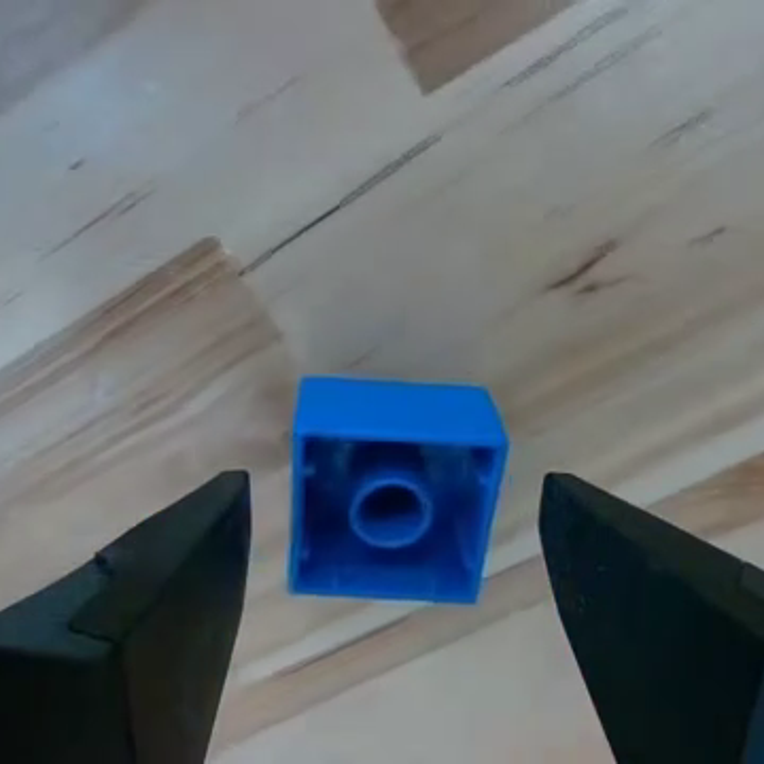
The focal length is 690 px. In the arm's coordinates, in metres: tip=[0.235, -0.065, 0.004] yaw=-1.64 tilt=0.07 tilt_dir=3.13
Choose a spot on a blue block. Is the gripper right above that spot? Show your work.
Blue block: pixel (391, 493)
Where the gripper would land: (406, 498)
Error right in the image ≈ -0.002 m
Error up in the image ≈ -0.002 m
Image right, in the arm's axes = (cos(yaw), sin(yaw)) = (cos(-1.64), sin(-1.64)) = (-0.069, -0.998)
Image up, in the arm's axes = (-sin(yaw), cos(yaw)) = (0.998, -0.069)
Move = error right × image right + error up × image up = -0.002 × (-0.069, -0.998) + (-0.002) × (0.998, -0.069) = (-0.002, 0.002) m
Goal = tip + move = (0.235, -0.065) + (-0.002, 0.002) = (0.233, -0.063) m
Distance to move = √((-0.002)² + 0.002²) = 0.003 m
Lined up (within 0.02 m)? 0.003 < 0.02, so yes
